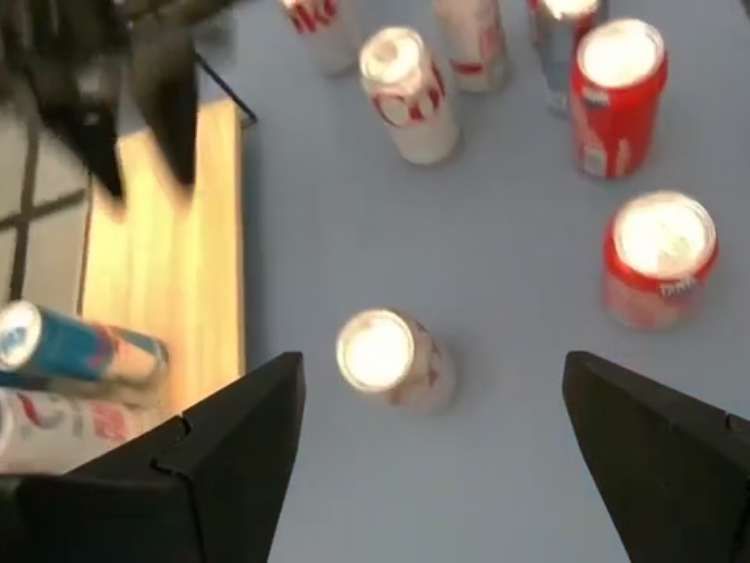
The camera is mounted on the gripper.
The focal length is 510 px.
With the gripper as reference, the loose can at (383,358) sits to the left.
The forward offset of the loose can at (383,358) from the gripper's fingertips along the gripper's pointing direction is 7.4 in.
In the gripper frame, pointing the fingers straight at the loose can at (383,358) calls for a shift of 0.5 in left and 3.8 in down.
